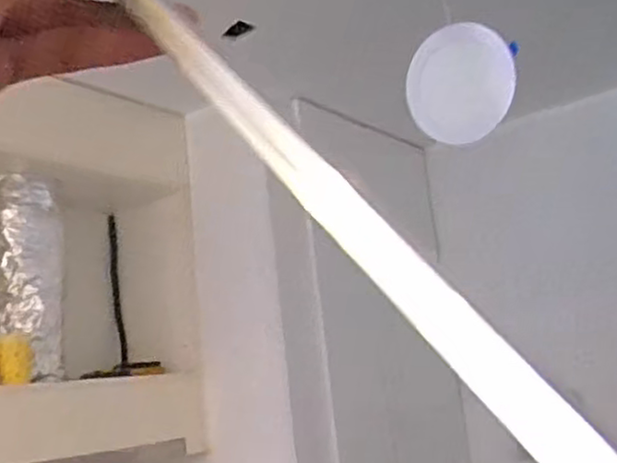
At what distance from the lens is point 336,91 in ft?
6.808

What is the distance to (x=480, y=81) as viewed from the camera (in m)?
0.924

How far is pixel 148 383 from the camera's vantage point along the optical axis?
175.3cm

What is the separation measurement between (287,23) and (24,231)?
0.915m

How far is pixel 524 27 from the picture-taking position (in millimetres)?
2175

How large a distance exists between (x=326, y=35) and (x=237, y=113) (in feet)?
5.910

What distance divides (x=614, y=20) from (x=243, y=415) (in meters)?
1.533

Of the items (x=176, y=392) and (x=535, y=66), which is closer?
(x=176, y=392)

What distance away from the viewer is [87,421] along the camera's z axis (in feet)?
4.902

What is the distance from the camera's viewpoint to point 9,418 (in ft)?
4.525

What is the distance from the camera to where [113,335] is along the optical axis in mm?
2045

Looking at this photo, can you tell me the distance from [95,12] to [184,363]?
1.739m

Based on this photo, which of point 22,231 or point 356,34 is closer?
point 22,231

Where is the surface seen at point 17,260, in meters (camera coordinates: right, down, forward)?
(-0.682, 0.068, 1.614)

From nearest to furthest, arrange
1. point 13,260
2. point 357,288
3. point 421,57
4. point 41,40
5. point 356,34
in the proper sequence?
1. point 41,40
2. point 421,57
3. point 13,260
4. point 356,34
5. point 357,288

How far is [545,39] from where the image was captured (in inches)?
85.11

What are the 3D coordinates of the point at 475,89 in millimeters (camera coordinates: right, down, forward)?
(224, -191, 929)

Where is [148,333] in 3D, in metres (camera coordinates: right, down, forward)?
(-0.450, 0.286, 1.937)

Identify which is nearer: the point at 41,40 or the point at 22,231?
the point at 41,40

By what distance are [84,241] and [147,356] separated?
43.2 cm

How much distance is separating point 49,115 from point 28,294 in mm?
685

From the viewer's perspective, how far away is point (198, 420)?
171.9cm

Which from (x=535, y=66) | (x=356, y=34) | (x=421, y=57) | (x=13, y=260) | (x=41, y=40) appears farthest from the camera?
(x=535, y=66)
